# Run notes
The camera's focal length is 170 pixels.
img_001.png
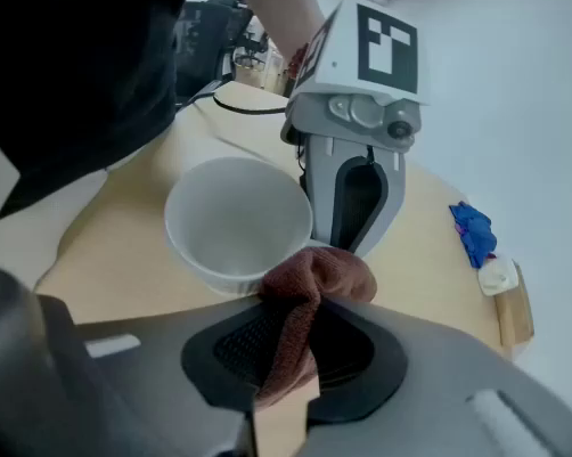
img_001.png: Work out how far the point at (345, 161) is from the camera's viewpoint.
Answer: 11.8 cm.
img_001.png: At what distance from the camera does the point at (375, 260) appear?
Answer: 23.7 cm.
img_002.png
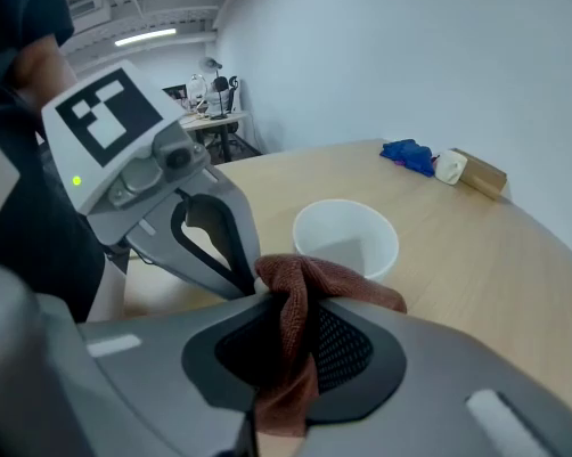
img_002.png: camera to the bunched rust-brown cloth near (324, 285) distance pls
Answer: 10.0 cm.
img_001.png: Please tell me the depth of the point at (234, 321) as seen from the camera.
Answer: 7.0 cm.
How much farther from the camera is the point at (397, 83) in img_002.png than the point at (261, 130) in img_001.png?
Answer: 21.2 cm.
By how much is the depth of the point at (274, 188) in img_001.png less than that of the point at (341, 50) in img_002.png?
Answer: 50.5 cm.
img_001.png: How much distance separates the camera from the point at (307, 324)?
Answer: 9.2 cm.
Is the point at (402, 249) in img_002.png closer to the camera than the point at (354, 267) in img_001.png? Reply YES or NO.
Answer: NO.
